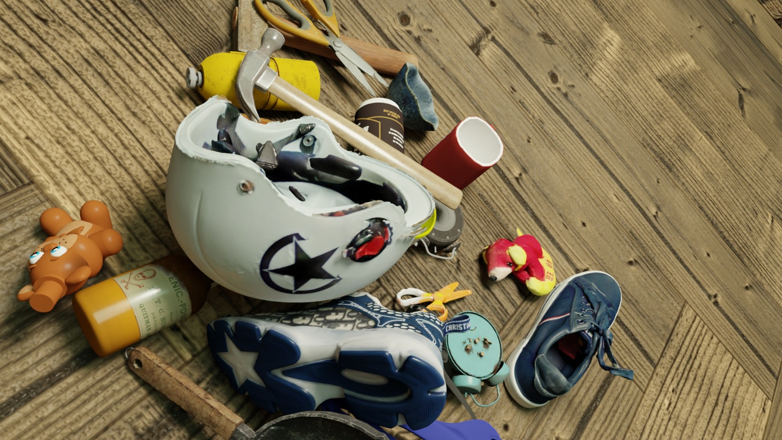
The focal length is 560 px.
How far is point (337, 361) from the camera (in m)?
0.524
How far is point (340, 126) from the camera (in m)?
0.707
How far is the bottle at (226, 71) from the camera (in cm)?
73.7
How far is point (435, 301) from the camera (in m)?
0.757
